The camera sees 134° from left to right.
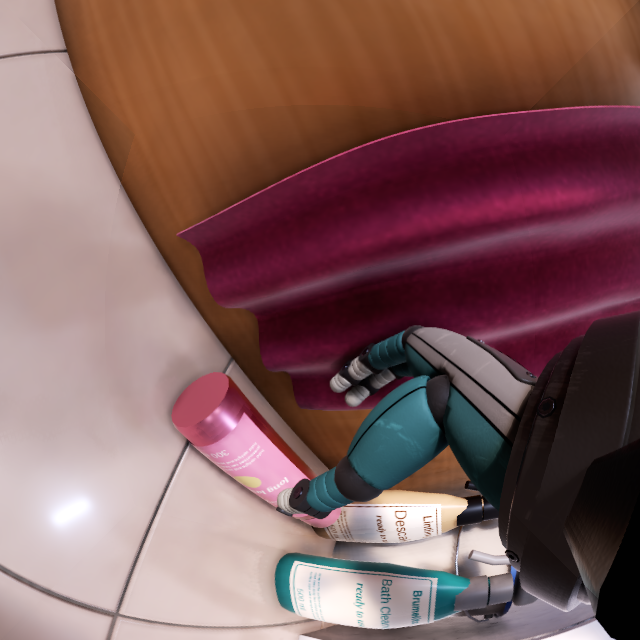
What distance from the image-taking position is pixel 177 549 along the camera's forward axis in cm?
12.4

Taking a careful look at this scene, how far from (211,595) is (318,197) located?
0.937 ft

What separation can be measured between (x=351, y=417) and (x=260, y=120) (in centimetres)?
25.6

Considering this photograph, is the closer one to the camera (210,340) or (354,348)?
(354,348)

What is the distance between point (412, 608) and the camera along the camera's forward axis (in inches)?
5.27

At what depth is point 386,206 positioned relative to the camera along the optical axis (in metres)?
0.108

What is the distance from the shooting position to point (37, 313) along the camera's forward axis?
90 millimetres

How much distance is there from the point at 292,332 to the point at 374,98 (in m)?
0.143

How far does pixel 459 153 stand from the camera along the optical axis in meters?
0.091

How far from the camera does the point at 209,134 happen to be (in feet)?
0.403

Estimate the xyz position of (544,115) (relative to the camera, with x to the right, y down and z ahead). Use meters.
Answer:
(0.093, -0.084, 0.062)

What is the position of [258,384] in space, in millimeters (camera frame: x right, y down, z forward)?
(-59, 62, 254)

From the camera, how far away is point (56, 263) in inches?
4.04

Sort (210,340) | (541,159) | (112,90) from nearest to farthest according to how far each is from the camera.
(541,159) < (112,90) < (210,340)

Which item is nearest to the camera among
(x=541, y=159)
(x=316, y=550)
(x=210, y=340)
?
(x=541, y=159)

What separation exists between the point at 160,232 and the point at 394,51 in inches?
7.31

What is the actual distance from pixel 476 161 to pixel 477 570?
16.50 inches

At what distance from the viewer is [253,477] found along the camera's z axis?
6.69 inches

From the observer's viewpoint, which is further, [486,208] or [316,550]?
[316,550]

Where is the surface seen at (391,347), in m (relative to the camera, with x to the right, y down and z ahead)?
(0.034, 0.013, 0.127)

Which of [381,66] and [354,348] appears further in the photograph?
[354,348]

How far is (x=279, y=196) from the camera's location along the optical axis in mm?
114

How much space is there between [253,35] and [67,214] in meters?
0.149
